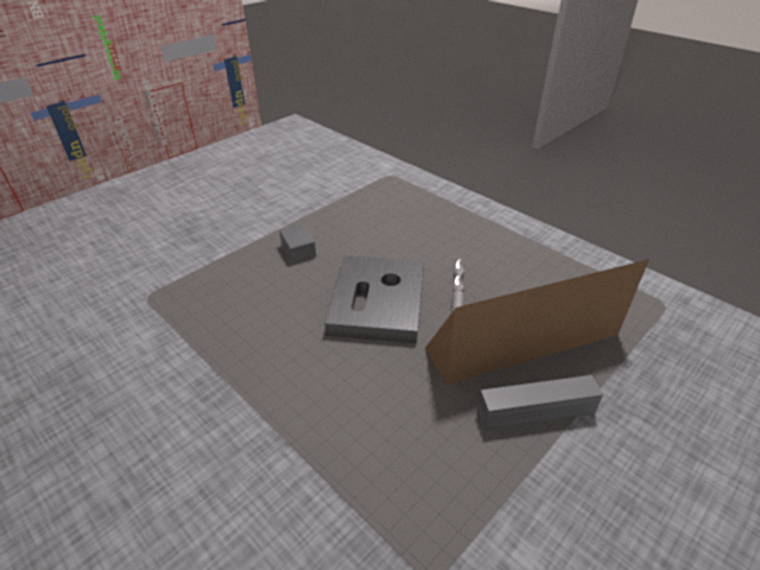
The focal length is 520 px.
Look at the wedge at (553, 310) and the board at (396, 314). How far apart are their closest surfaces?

About 0.3 inches.

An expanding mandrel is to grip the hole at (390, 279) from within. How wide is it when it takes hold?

About 0.7 inches.

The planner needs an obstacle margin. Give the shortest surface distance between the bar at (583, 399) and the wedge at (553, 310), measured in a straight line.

About 1.1 inches.

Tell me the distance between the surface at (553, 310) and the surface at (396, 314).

About 4.9 inches.

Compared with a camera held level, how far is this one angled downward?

About 40°.

